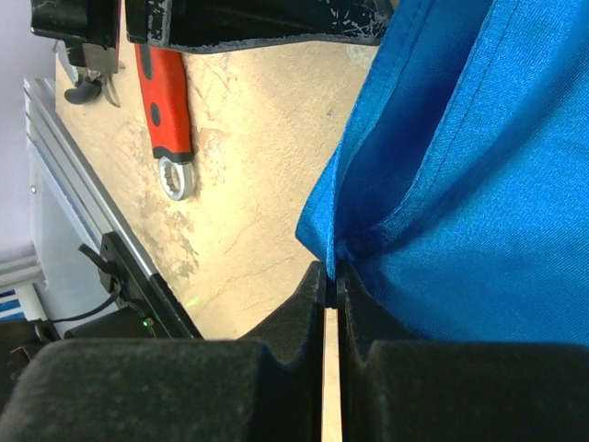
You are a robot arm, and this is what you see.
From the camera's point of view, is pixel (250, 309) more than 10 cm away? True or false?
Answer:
true
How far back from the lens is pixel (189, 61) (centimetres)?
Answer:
The depth is 24.5 cm.
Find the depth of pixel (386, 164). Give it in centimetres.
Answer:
Close to 14.4 cm.
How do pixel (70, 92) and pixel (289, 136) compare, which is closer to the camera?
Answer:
Pixel (289, 136) is in front.
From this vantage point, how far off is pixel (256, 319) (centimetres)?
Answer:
That's 26.7 cm.
